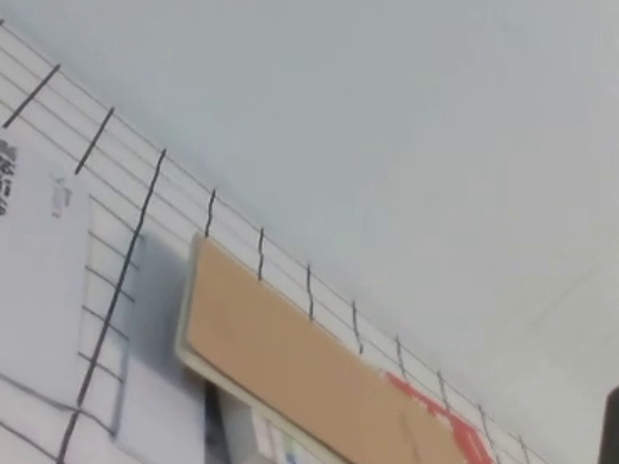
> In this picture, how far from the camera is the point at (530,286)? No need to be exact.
33 in
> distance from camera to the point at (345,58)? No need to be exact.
30 in
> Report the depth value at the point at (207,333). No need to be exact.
20 in
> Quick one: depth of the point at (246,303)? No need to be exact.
23 in
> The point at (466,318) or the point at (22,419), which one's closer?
the point at (22,419)
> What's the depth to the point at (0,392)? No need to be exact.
16 in
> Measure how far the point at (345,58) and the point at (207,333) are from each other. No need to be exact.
13 in
